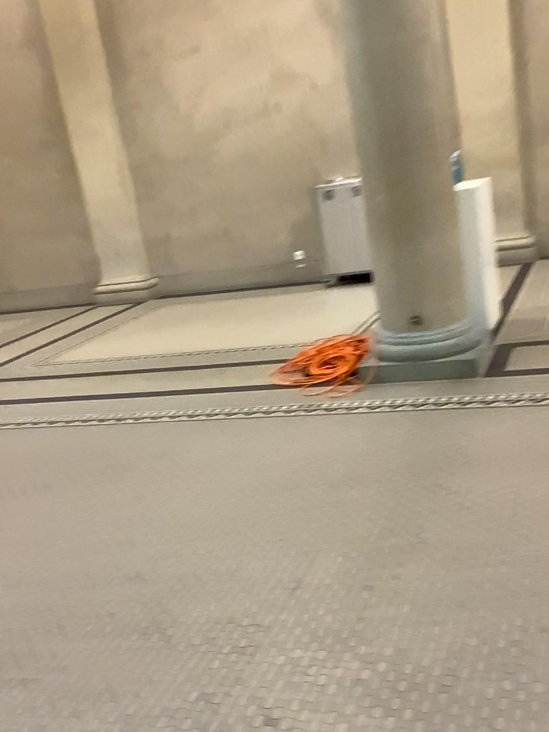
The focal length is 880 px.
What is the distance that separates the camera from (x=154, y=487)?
4.22 meters

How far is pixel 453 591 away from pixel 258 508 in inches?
45.6

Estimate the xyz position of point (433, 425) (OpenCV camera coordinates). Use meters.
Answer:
(0.79, 0.30, 4.39)

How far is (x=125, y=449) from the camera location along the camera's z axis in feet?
15.9

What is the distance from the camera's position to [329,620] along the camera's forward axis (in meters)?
2.79

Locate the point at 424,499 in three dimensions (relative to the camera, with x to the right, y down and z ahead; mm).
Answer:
(612, 546, 3566)

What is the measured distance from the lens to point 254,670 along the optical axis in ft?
8.47

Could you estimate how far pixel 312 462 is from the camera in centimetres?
420

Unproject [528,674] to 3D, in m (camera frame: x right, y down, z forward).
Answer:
(0.68, 0.83, 2.33)

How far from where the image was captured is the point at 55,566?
11.5 feet

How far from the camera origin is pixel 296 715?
92.1 inches

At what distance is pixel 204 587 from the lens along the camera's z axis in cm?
316

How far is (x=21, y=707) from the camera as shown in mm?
2582
